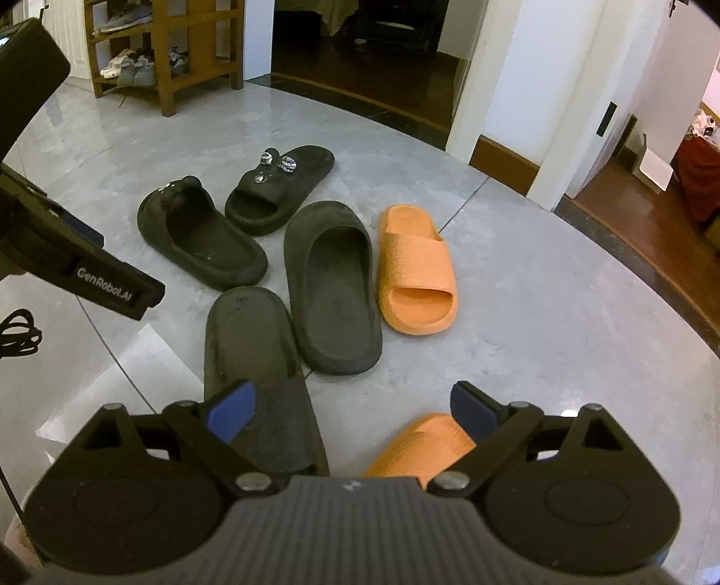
The point at (195, 128) and the point at (485, 235): which of them is farther from the lens?
A. the point at (485, 235)
B. the point at (195, 128)
B.
camera to the point at (496, 448) distance pls
A. 10.5 centimeters
B. 6.3 centimeters
B.
Range to the point at (208, 323)?
A. 69.8 centimeters
B. 35.4 centimeters
B.
Where along the depth axis is the point at (290, 458), counting from the camera?
A. 17.0 centimeters
B. 11.5 centimeters
C. 25.1 centimeters
C.
Give me the range from the camera to the point at (113, 521).
A. 0.6 centimeters
B. 1.1 centimeters
C. 3.5 centimeters
D. 2.0 centimeters
C.
How far away from the viewer does the point at (538, 204) sit?
A. 64.7 centimeters
B. 34.2 centimeters
A.
Tell me the distance between the point at (113, 521) and the point at (485, 235).
A. 37.5 centimeters
B. 93.1 centimeters
C. 59.1 centimeters
C.
Let me check the distance from the point at (496, 448) to the point at (195, 128).
A. 87.0 centimeters
B. 176.2 centimeters
A.
